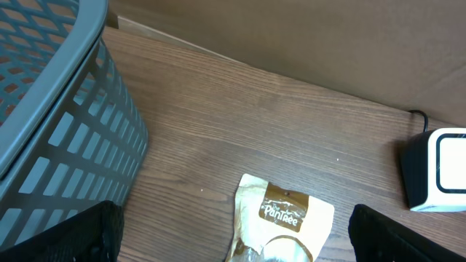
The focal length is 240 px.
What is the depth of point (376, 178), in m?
0.401
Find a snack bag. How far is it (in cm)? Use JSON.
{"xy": [284, 218], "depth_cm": 35.7}
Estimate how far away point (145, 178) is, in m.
0.396
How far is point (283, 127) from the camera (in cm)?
43.3
